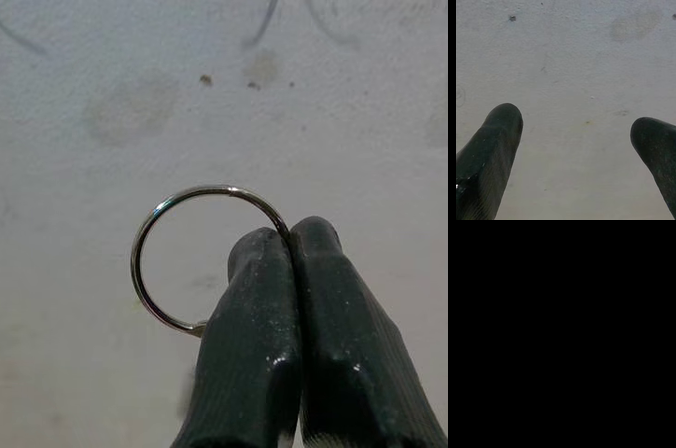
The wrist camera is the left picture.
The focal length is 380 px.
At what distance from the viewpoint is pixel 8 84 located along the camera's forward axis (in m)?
0.29

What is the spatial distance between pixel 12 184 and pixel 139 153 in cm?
11.5

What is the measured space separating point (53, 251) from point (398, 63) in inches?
12.68

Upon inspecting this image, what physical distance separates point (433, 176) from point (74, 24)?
0.912 feet

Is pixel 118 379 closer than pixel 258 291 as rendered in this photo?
No

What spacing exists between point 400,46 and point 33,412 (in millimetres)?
544

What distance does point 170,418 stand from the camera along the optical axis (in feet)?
1.48

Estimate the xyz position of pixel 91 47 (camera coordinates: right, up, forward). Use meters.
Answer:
(-0.091, 0.122, 0.265)

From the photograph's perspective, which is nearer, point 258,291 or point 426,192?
point 258,291

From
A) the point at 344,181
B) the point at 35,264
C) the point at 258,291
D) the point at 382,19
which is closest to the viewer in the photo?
the point at 258,291

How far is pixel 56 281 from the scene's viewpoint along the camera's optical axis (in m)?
0.37

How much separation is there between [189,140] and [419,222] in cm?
19.4

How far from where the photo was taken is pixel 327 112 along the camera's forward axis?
0.866ft

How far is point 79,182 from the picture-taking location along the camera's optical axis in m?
0.32

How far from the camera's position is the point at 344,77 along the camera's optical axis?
0.25 metres

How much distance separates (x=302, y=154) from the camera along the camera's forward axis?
0.922 ft

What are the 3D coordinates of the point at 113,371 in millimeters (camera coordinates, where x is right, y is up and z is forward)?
(-120, -161, 424)

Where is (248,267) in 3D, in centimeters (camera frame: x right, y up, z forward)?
(0.5, -0.8, 7.4)

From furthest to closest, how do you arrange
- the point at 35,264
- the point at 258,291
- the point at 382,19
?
the point at 35,264, the point at 382,19, the point at 258,291

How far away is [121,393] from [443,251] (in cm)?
36.9

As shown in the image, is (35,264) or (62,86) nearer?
(62,86)

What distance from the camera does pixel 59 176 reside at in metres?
0.32

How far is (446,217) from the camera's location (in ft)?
0.95
